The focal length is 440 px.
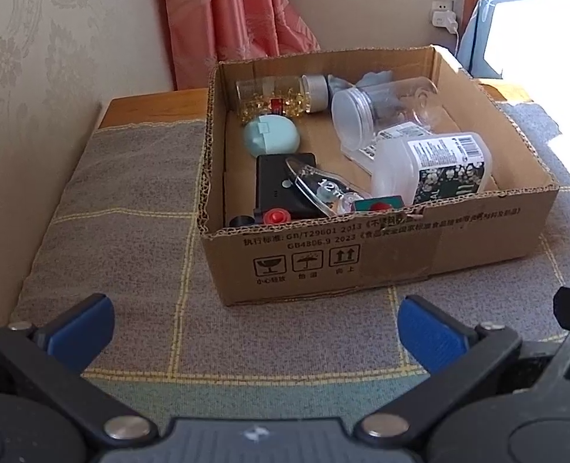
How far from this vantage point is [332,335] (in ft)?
0.95

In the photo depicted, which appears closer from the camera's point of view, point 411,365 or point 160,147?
point 411,365

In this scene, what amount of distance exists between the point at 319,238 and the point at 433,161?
0.10 m

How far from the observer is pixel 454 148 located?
296 millimetres

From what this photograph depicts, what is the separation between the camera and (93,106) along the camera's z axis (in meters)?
0.50

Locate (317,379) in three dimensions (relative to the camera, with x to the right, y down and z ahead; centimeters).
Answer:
(2.1, 9.5, 27.0)

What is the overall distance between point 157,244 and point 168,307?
62 mm

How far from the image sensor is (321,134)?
424 millimetres

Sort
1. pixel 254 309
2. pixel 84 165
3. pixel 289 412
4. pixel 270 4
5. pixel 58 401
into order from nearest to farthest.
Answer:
pixel 58 401
pixel 289 412
pixel 254 309
pixel 84 165
pixel 270 4

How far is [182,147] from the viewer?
0.43 metres

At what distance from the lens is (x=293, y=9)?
1.23 metres

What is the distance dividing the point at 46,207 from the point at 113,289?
0.443 ft

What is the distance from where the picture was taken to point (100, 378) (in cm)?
26.9

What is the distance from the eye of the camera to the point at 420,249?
0.941ft

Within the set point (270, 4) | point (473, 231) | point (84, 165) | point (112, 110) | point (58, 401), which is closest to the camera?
point (58, 401)

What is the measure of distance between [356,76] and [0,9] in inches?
14.15

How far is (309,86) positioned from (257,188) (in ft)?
0.44

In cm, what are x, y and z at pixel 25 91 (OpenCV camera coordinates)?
(-23.5, -12.4, 33.3)

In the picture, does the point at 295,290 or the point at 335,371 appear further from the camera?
the point at 295,290

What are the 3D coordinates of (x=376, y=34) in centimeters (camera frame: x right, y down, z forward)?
(33.9, -69.5, 143.4)

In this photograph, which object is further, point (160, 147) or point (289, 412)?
point (160, 147)

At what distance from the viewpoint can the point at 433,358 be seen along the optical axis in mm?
115

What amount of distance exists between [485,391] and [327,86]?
1.260 feet
